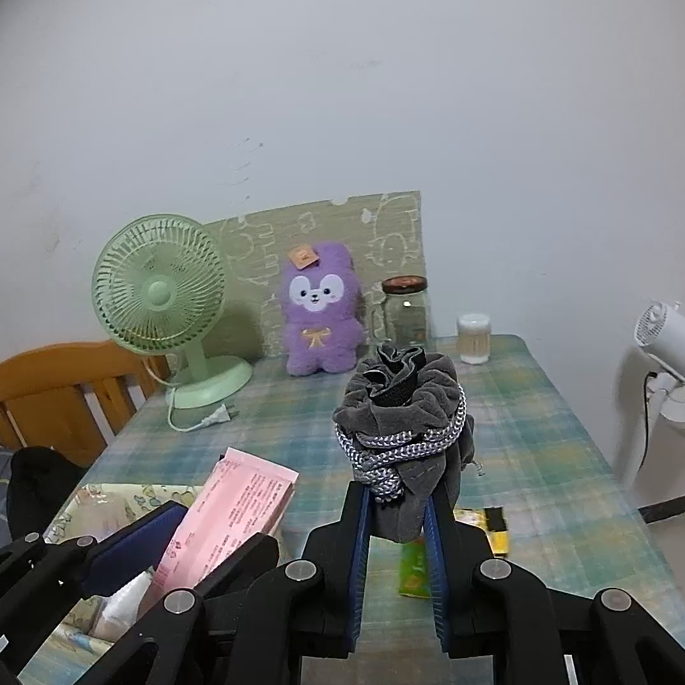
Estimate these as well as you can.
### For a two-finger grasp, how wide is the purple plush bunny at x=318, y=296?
12.7 centimetres

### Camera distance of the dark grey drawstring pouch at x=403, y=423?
10.9 centimetres

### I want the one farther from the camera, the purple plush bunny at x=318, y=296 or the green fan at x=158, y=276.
The purple plush bunny

